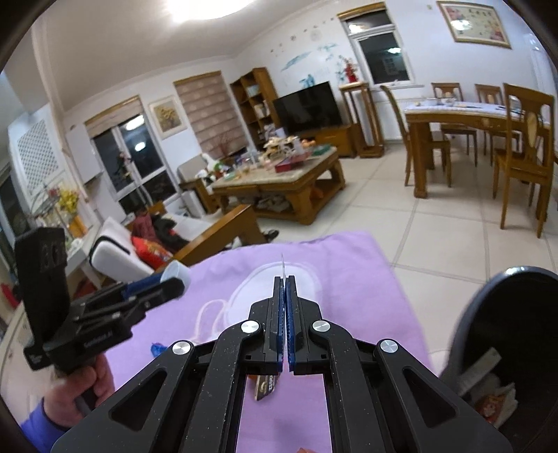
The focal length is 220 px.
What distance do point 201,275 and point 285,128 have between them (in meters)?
3.900

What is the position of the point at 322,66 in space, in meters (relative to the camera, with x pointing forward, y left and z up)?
(2.811, -0.725, 2.849)

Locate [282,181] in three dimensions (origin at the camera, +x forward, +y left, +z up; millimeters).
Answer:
(1799, -19, 439)

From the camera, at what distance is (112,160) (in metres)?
2.612

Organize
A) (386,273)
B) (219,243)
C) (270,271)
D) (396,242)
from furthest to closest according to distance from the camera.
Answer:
1. (396,242)
2. (219,243)
3. (270,271)
4. (386,273)

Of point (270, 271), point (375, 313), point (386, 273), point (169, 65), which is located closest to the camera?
point (375, 313)

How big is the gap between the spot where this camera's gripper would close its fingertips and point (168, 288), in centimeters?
11.4

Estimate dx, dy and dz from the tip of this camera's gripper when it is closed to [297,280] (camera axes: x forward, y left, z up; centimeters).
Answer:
(22.0, -2.7, -4.1)

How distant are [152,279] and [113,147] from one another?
12.570ft

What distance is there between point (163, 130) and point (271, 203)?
8.493ft

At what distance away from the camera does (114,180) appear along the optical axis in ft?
8.845

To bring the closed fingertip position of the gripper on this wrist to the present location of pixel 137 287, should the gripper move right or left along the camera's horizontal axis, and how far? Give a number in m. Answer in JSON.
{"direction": "left", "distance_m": 0.156}

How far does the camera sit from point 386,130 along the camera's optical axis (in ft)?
9.399

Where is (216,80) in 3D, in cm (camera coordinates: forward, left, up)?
(355.7, 132.5, 320.0)

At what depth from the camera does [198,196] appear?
319.5cm

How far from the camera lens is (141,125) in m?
2.827

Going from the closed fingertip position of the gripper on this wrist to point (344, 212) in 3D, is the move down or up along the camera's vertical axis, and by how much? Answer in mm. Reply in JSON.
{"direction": "up", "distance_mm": 235}

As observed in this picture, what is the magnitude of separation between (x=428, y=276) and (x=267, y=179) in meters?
1.546

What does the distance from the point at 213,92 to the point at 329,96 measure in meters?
2.389

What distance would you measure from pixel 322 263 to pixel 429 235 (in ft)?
4.476

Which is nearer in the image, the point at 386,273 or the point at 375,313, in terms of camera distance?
the point at 375,313

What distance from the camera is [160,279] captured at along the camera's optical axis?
0.679ft

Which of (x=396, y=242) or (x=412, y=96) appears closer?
(x=396, y=242)

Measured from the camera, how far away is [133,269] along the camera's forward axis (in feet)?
2.894

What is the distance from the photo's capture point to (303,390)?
0.194 m

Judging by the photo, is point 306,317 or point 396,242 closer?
point 306,317

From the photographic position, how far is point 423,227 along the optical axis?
137.3cm
